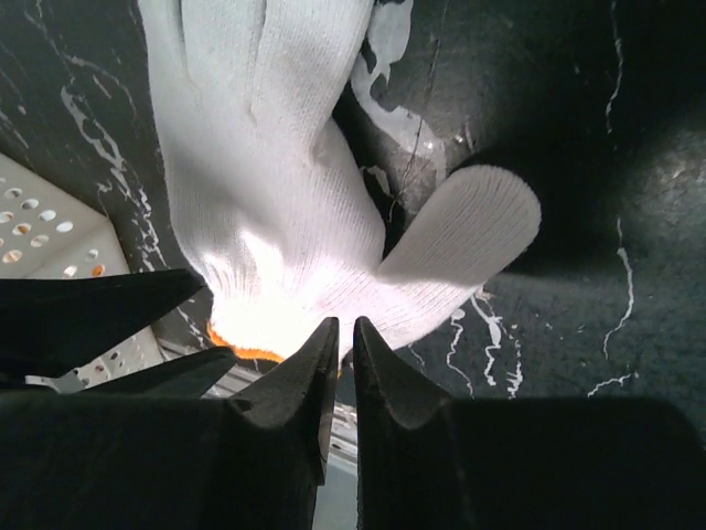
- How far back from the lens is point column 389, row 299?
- 163 millimetres
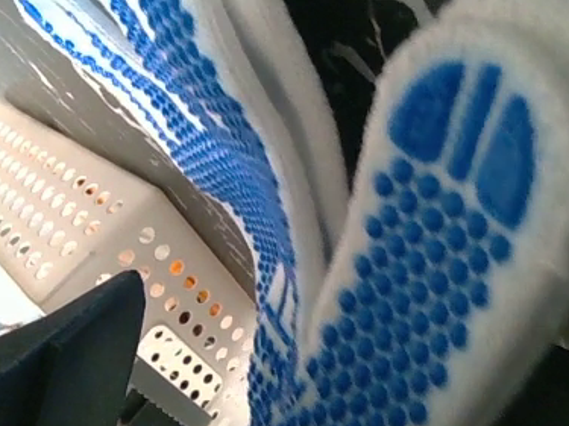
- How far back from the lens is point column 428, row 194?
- 68 millimetres
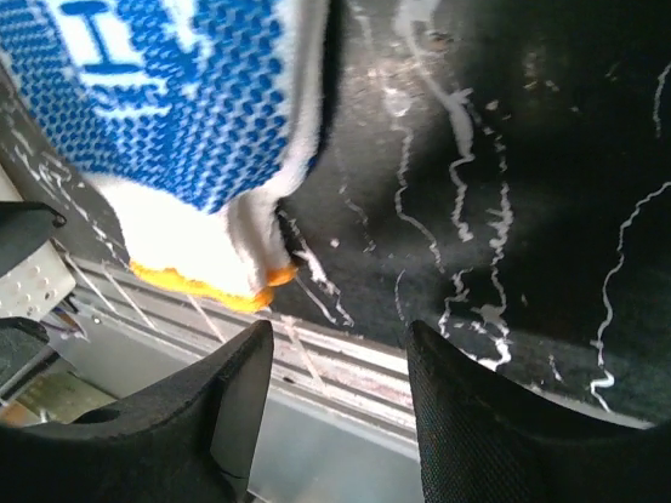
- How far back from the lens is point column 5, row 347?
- 145 millimetres
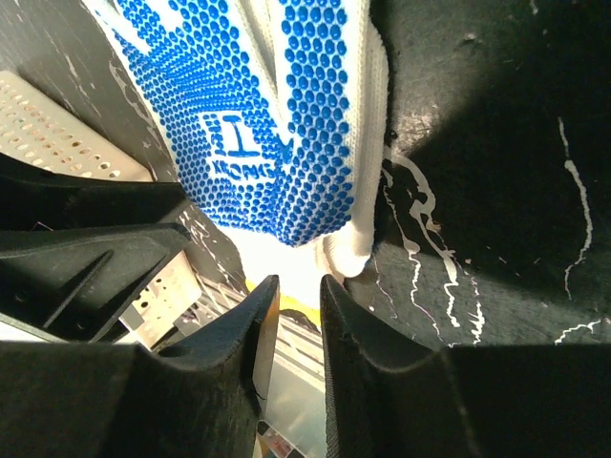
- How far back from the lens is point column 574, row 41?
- 71 millimetres
